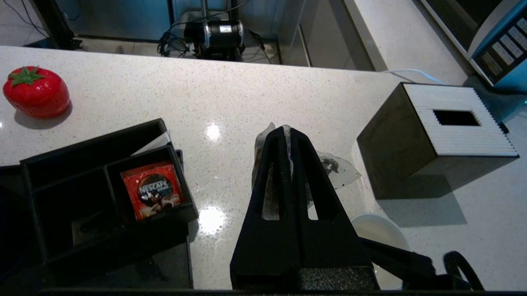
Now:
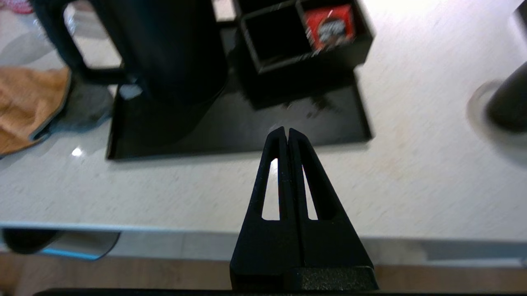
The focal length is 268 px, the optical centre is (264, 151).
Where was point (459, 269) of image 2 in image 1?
out of view
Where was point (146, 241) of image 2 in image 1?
out of view
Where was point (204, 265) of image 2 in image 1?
out of view
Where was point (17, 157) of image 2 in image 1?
out of view
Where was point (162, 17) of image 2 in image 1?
out of view
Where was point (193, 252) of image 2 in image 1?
out of view
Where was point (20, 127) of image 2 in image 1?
out of view
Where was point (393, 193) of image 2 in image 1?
out of view
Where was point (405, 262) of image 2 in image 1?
out of view
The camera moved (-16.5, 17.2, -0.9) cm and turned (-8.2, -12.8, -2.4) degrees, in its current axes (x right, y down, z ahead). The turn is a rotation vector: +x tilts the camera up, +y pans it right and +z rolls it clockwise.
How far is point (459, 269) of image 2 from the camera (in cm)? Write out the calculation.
Same point in image 1: out of view, so can't triangulate
Depth by eye ≈ 112.5 cm
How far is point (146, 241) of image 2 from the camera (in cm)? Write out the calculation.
Same point in image 1: out of view, so can't triangulate
Depth by eye ≈ 119.0 cm
